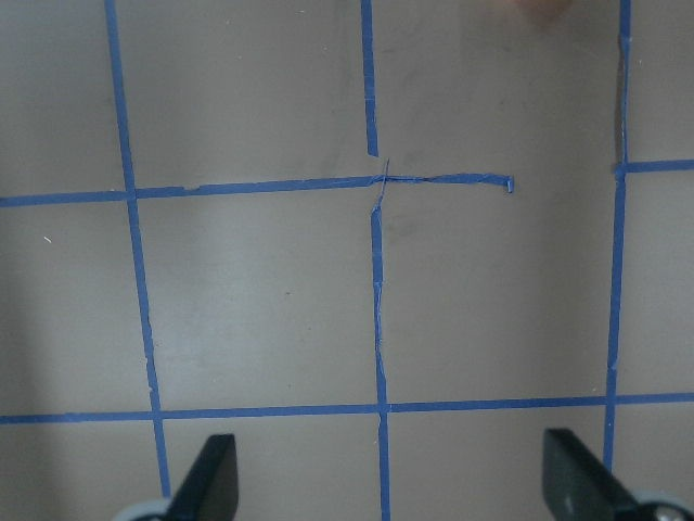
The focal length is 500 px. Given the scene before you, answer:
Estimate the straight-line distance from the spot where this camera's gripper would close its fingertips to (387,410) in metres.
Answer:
0.391

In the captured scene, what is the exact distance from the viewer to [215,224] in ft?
1.669

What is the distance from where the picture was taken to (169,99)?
1.604 ft

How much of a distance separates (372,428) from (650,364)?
295 millimetres

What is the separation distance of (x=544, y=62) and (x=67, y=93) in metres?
0.460

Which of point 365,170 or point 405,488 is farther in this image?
point 405,488

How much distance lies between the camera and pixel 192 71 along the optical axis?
19.03 inches

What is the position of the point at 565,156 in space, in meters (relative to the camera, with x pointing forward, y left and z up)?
(0.485, -0.209, 0.102)

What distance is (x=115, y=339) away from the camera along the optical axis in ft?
1.752

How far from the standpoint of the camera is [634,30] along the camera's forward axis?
46.2 centimetres

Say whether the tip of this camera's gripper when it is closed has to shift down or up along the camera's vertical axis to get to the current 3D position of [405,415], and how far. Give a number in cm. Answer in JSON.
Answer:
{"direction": "down", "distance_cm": 10.5}

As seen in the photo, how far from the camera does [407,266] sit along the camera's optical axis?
509 millimetres

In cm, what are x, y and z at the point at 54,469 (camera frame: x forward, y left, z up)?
(56.4, 33.1, -23.3)

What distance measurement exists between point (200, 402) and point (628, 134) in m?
0.511

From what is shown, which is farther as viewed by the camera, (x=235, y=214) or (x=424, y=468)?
(x=424, y=468)

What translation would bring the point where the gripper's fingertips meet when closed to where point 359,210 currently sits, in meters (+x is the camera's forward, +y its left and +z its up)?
(0.341, 0.001, 0.110)

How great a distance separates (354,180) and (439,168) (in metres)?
0.084

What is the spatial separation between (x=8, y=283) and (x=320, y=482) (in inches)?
15.57

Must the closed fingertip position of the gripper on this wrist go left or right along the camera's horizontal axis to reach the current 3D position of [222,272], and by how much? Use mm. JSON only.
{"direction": "left", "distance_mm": 141}

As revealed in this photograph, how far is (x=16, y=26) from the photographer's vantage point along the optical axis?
1.580ft

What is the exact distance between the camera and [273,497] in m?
0.560

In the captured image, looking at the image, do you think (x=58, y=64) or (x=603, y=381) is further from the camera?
(x=603, y=381)

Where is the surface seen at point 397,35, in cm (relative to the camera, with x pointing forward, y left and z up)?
(47.1, -4.6, 21.2)

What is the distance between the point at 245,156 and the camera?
49.6cm

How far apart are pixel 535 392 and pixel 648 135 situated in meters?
0.277
